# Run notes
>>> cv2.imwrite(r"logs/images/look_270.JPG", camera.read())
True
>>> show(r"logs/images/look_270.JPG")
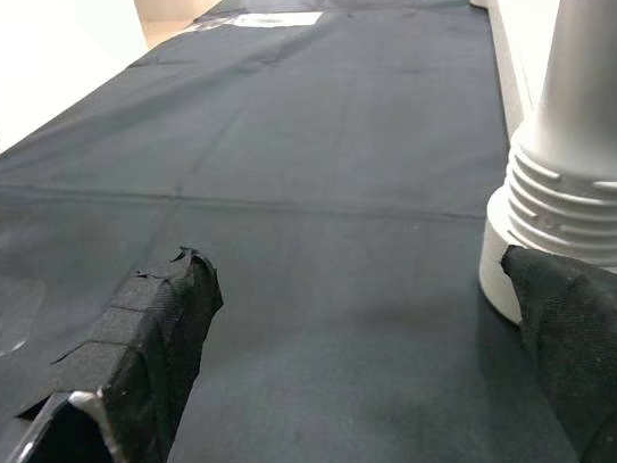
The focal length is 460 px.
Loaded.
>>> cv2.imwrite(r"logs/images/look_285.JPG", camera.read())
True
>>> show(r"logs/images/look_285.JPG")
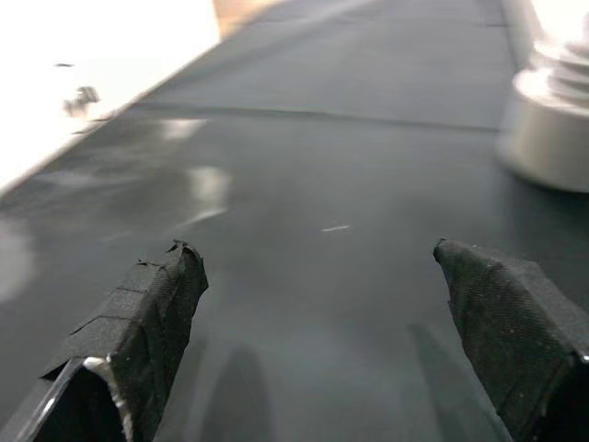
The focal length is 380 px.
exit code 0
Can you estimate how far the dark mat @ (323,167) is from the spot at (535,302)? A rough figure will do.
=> Around 15 centimeters
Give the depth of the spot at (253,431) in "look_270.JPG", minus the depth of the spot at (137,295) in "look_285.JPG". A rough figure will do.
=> 9 centimeters
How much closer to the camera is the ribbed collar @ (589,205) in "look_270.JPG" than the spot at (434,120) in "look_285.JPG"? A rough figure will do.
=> 10 centimeters
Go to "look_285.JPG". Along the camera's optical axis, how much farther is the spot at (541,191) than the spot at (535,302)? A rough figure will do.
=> Around 11 centimeters
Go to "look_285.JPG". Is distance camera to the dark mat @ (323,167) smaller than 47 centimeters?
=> Yep
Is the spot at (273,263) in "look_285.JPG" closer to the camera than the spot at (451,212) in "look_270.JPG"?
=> Yep
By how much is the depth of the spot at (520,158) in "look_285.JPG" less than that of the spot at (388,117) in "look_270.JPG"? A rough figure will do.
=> 15 centimeters
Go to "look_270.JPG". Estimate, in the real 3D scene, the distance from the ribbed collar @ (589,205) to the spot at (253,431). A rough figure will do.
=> Around 13 centimeters
